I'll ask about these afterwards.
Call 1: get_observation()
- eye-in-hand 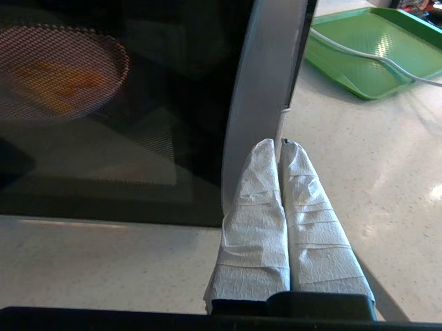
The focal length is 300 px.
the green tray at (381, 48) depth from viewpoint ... 675 mm.
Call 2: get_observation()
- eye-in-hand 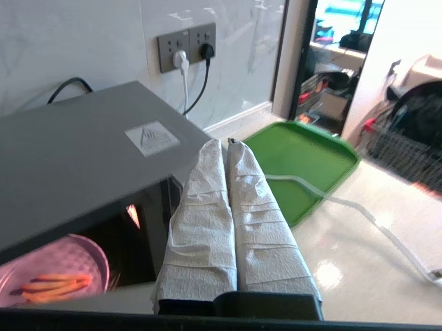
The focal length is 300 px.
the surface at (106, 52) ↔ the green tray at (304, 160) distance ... 624 mm.
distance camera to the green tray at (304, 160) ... 918 mm.
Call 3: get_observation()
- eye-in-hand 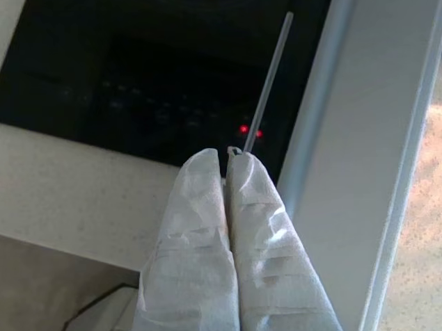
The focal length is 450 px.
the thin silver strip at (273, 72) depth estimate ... 432 mm.
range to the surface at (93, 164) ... 407 mm.
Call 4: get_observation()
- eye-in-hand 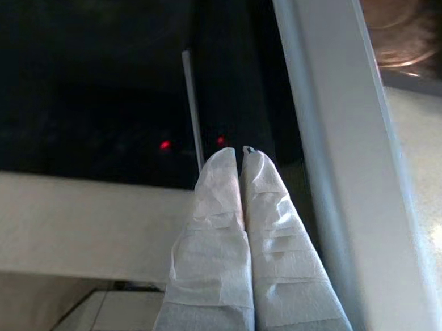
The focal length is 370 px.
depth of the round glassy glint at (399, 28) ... 438 mm.
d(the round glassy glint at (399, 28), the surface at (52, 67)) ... 400 mm.
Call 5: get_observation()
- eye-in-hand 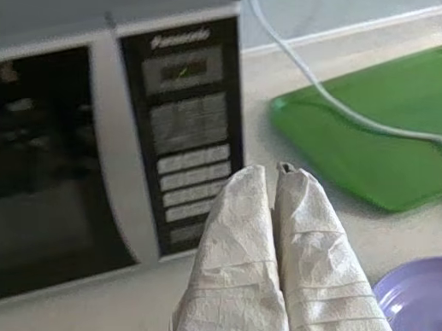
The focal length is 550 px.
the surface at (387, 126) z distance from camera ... 802 mm.
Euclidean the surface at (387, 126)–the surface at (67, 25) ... 519 mm.
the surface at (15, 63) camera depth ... 406 mm.
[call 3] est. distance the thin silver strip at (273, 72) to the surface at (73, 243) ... 243 mm.
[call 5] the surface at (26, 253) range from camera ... 504 mm.
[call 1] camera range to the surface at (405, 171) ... 428 mm.
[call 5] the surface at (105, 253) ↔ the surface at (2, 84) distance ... 193 mm.
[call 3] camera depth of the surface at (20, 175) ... 400 mm.
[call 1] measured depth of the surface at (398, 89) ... 564 mm.
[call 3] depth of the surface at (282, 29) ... 439 mm.
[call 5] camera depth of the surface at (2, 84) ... 412 mm.
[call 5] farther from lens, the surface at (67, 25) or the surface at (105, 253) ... The surface at (105, 253).
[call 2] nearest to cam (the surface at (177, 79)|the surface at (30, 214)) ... The surface at (30, 214).
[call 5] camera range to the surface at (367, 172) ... 725 mm.
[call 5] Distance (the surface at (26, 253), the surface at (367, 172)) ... 439 mm.
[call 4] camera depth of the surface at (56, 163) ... 385 mm.
